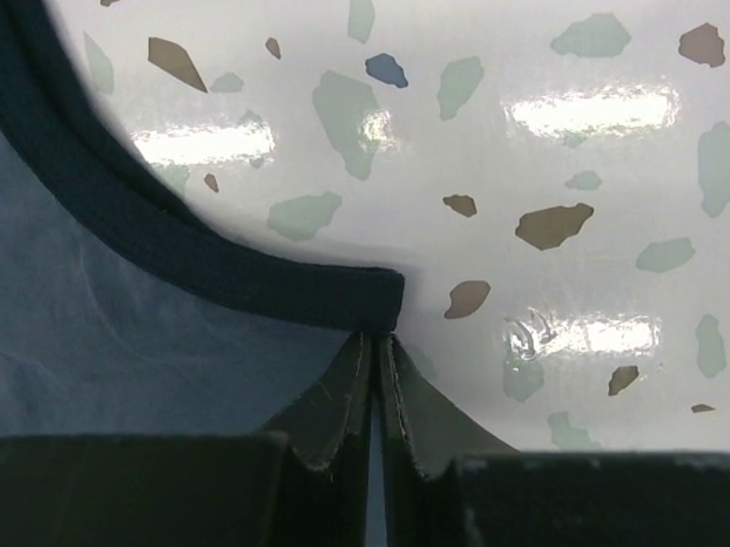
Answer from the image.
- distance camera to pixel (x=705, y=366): 5.6 inches.
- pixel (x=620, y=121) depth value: 5.1 inches.
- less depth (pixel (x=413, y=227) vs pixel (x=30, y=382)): Pixel (x=413, y=227).
